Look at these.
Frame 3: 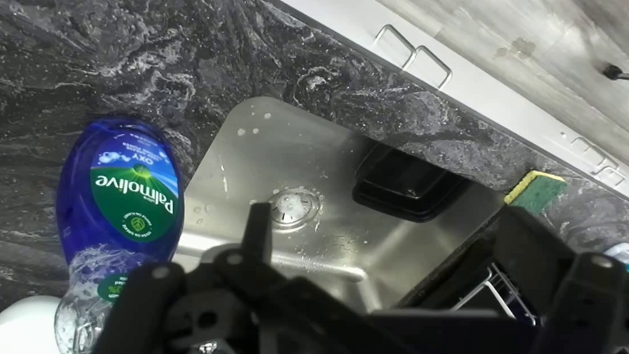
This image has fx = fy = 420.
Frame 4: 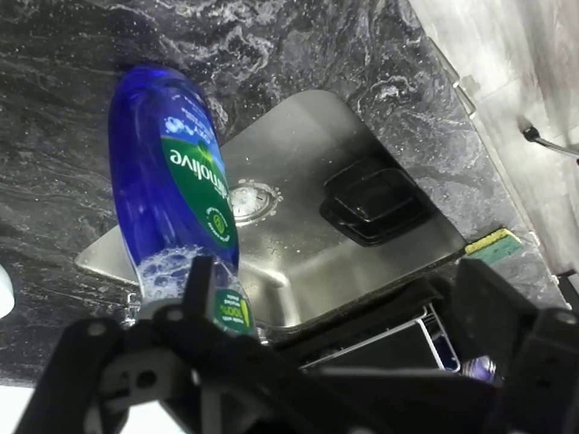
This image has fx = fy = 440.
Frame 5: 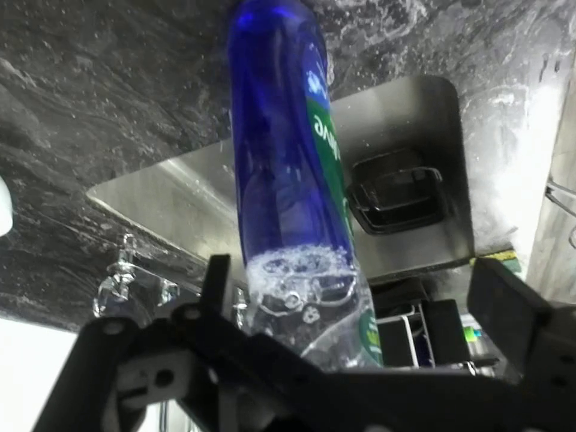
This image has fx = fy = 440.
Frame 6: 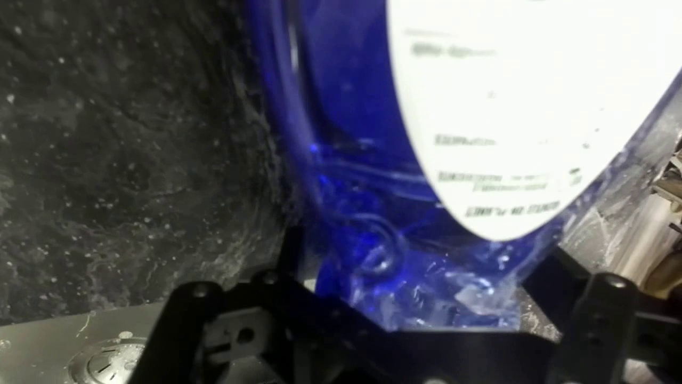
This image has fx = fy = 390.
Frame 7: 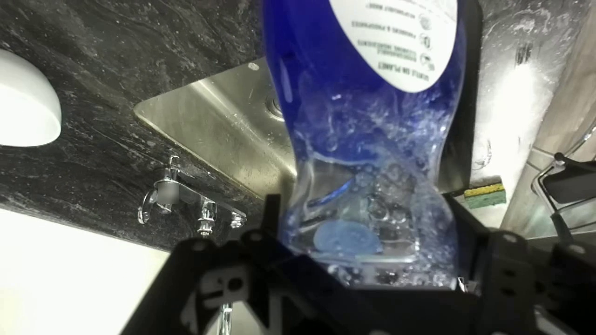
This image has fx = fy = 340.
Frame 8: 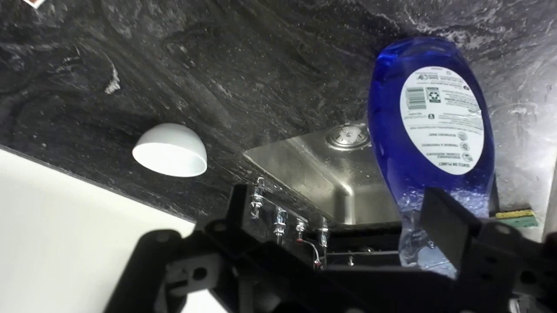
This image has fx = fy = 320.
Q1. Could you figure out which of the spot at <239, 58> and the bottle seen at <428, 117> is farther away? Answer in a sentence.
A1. Between the bottle seen at <428, 117> and the spot at <239, 58>, the one that lies farther from the camera is the spot at <239, 58>.

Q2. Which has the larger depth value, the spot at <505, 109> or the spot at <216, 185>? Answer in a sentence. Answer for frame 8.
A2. When the spot at <505, 109> and the spot at <216, 185> are compared by camera distance, the farther is the spot at <216, 185>.

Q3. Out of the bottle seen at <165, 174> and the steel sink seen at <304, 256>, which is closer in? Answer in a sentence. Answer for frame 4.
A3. Weighing the bottle seen at <165, 174> against the steel sink seen at <304, 256> for camera distance, the nearer is the bottle.

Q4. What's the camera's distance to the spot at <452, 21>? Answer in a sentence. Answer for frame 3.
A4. The camera depth at the spot at <452, 21> is 56.5 in.

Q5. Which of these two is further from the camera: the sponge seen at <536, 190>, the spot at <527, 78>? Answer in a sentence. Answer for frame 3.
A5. Between the sponge seen at <536, 190> and the spot at <527, 78>, the object deeper in the scene is the spot at <527, 78>.

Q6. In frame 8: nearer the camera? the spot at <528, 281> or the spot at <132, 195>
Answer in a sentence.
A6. Looking at the spot at <528, 281> and the spot at <132, 195>, what sits nearer the lens is the spot at <528, 281>.

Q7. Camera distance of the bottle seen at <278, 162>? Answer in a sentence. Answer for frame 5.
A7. Measured from the camera, the bottle seen at <278, 162> is 8.3 in away.

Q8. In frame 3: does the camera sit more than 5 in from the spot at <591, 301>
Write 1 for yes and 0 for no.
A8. 0

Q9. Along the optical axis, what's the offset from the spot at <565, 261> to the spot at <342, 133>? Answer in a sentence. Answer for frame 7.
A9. The additional distance from the camera to the spot at <342, 133>, beyond the spot at <565, 261>, is 1.4 in.

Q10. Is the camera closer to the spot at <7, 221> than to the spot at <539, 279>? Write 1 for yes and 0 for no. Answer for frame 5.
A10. 1

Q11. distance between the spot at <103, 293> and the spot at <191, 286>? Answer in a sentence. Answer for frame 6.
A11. The distance of the spot at <103, 293> from the spot at <191, 286> is about 3.3 in.

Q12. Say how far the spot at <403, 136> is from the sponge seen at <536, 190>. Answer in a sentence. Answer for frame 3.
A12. The distance of the spot at <403, 136> from the sponge seen at <536, 190> is about 12.1 in.

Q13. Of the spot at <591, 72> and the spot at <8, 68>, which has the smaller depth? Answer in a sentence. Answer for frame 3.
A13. Between the spot at <591, 72> and the spot at <8, 68>, the lens is nearest to the spot at <8, 68>.

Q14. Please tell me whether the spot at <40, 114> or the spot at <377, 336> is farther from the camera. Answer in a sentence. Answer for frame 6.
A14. Between the spot at <40, 114> and the spot at <377, 336>, the object deeper in the scene is the spot at <40, 114>.

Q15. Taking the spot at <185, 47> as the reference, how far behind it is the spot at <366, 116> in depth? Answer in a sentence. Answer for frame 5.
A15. Seen from the camera, the spot at <366, 116> lies further off than the spot at <185, 47> by about 12.1 in.

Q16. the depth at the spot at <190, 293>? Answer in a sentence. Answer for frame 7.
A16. The estimated depth of the spot at <190, 293> from the camera is 3.6 in.

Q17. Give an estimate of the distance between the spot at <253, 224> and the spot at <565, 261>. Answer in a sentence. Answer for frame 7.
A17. The direct distance between the spot at <253, 224> and the spot at <565, 261> works out to 27.8 in.

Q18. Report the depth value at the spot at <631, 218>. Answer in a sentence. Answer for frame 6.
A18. From where the picture was taken, the spot at <631, 218> is about 7.9 in away.

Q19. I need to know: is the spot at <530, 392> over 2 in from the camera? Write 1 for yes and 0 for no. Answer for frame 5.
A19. 1

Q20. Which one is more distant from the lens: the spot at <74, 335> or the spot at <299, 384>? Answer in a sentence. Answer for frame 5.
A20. Comparing how far the spot at <74, 335> and the spot at <299, 384> are from the camera, the farther is the spot at <74, 335>.

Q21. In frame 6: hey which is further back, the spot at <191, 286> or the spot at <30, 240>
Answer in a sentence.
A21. Comparing how far the spot at <191, 286> and the spot at <30, 240> are from the camera, the farther is the spot at <30, 240>.

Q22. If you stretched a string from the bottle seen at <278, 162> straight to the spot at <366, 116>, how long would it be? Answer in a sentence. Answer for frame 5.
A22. Going straight from the bottle seen at <278, 162> to the spot at <366, 116> covers 17.0 in.

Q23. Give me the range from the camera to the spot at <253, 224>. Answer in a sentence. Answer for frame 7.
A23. The camera is separated from the spot at <253, 224> by 30.9 in.

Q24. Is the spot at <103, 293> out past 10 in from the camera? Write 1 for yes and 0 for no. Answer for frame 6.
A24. 0

